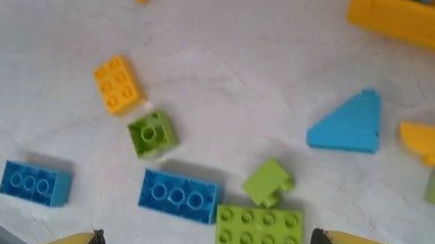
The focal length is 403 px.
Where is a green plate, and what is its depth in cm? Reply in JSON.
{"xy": [259, 229], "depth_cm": 29.3}
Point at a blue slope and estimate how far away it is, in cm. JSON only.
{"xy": [348, 125], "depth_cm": 27.6}
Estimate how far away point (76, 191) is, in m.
0.374
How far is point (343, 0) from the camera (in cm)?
32.8
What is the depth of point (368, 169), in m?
0.295
